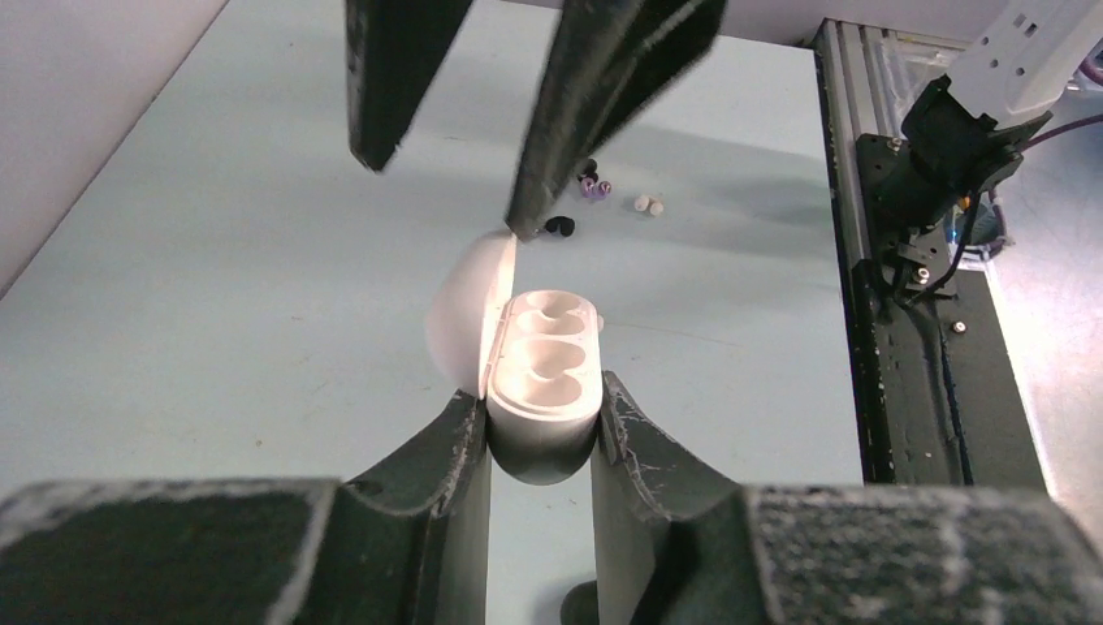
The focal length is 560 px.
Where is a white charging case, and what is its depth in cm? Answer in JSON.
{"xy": [511, 344], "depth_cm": 12.1}
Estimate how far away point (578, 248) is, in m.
0.52
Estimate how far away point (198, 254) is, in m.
0.48
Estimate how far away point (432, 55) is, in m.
0.15
